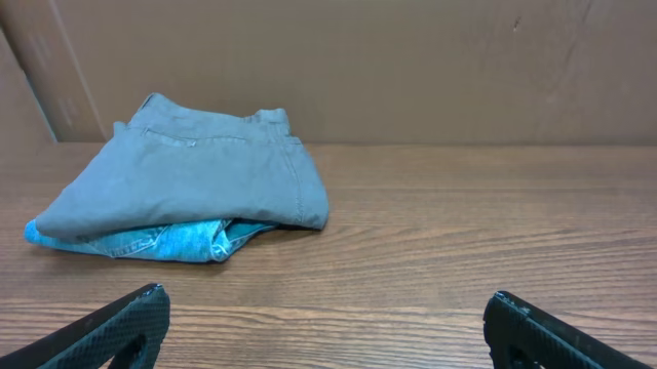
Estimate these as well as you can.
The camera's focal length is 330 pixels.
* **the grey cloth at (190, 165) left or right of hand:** Left.
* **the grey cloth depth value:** 14.5 in.
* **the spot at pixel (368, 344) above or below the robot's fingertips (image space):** Below.
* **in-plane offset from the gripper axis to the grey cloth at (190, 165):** 6.1 in to the left / 2.8 in down.
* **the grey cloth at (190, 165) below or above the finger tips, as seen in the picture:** Above.
